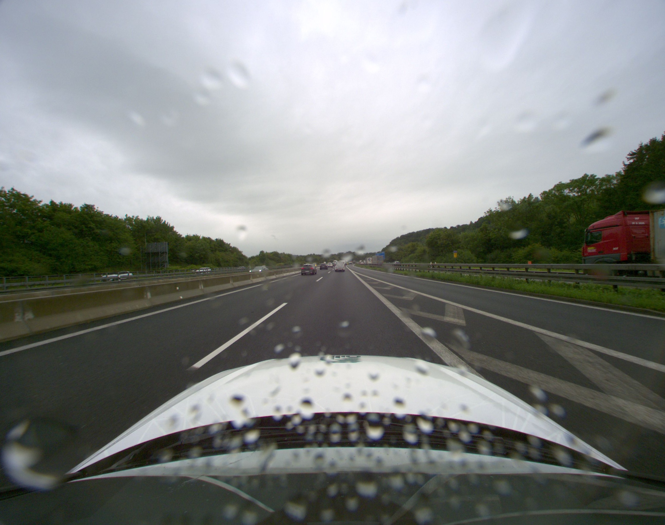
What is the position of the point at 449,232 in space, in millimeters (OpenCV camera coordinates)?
(26230, -6506, 58293)

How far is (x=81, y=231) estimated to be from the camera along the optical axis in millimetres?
50903

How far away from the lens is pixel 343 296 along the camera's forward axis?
11.3 m

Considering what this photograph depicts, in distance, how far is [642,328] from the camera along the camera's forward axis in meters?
5.36

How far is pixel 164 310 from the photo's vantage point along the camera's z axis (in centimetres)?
859

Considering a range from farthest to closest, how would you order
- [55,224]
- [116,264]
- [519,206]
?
[519,206], [116,264], [55,224]

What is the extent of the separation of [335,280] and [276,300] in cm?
1164

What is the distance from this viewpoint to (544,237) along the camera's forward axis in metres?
65.4

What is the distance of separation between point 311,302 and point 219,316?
3.43m

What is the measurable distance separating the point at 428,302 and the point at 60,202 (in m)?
64.7

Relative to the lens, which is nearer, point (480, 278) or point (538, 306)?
point (538, 306)

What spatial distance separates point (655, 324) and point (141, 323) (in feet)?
40.8

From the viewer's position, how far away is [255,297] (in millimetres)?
11608

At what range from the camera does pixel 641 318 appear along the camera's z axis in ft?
20.4

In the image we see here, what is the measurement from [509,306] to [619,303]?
11.1ft

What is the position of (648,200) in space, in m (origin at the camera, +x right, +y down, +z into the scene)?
(46.24, -8.90, 36.90)

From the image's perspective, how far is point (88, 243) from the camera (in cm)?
4539

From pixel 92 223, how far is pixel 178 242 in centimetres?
2097

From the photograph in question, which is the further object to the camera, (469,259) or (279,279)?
(469,259)

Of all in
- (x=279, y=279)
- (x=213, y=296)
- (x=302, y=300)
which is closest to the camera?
(x=302, y=300)

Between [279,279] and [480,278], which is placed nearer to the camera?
[480,278]

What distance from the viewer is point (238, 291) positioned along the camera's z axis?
1396cm

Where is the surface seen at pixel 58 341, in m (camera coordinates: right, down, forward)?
(-5.81, 1.65, 5.19)
